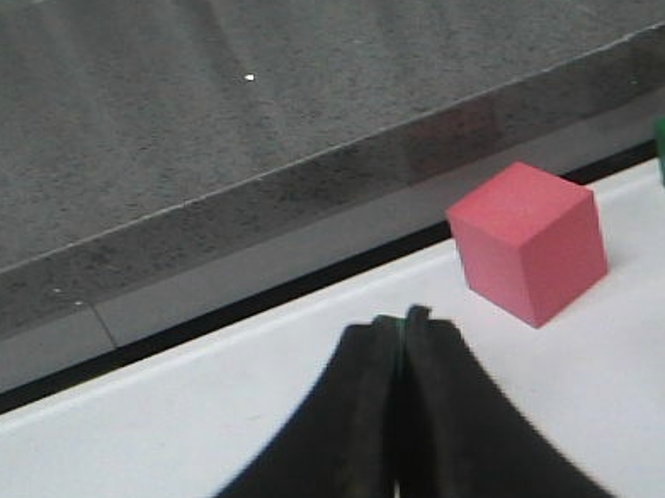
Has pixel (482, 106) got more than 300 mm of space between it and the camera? Yes.
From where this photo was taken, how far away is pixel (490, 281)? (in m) Roughly 0.480 m.
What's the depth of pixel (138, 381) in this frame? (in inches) Roughly 21.4 in.
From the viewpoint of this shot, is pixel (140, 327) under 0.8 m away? Yes.
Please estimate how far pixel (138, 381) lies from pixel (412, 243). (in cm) Roughly 19.6 cm.
